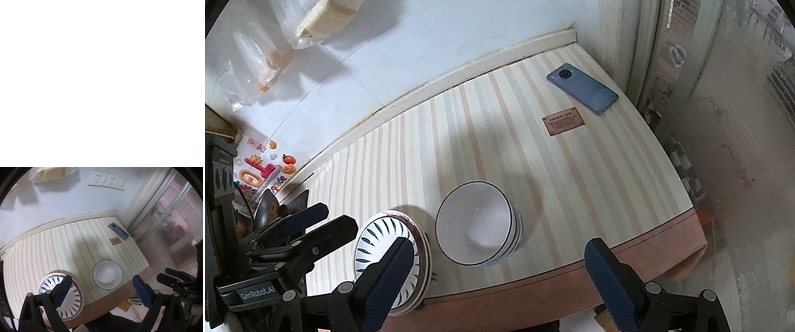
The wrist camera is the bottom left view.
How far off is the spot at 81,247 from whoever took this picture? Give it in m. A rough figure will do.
Approximately 0.40 meters.
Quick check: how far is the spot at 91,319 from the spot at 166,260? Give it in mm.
Approximately 624 millimeters.
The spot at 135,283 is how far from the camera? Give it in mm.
Approximately 100 millimeters.
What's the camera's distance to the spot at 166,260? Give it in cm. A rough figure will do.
Approximately 45 centimeters.
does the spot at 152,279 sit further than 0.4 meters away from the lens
Yep.
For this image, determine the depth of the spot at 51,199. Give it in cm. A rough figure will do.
Approximately 25 centimeters.
